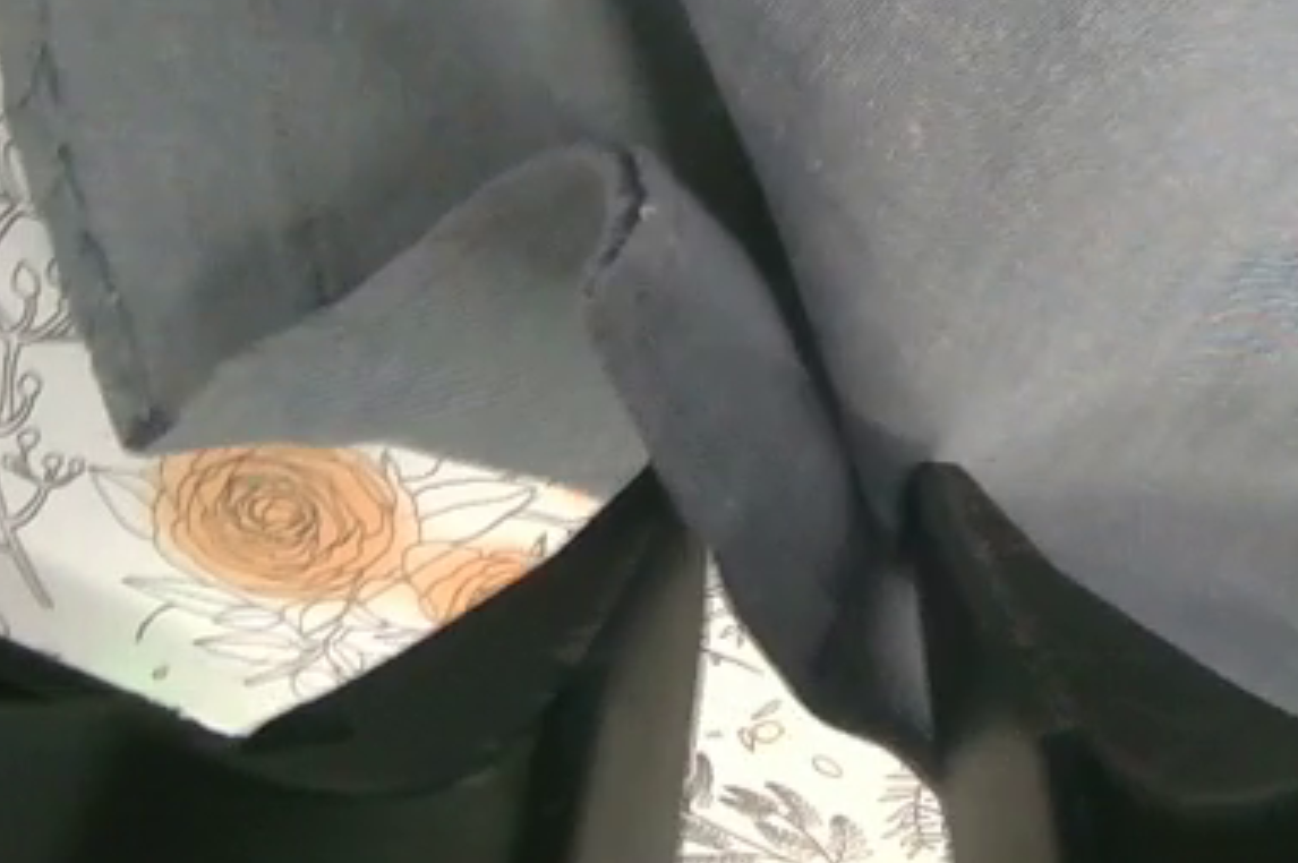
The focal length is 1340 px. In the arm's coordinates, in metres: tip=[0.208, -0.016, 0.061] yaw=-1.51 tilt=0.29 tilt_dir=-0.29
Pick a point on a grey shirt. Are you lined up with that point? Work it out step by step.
Grey shirt: pixel (749, 419)
Going straight down, the gripper lands at: (807, 486)
Error right in the picture ≈ -0.006 m
Error up in the picture ≈ 0.014 m
Picture right, in the arm's axes = (cos(yaw), sin(yaw)) = (cos(-1.51), sin(-1.51)) = (0.061, -0.998)
Picture up, in the arm's axes = (-sin(yaw), cos(yaw)) = (0.998, 0.061)
Move = error right × picture right + error up × picture up = -0.006 × (0.061, -0.998) + 0.014 × (0.998, 0.061) = (0.014, 0.007) m
Target = tip + move = (0.208, -0.016) + (0.014, 0.007) = (0.222, -0.009) m
Distance to move = √(0.014² + 0.007²) = 0.016 m
Lined up (within 0.02 m)? 0.016 < 0.02, so yes
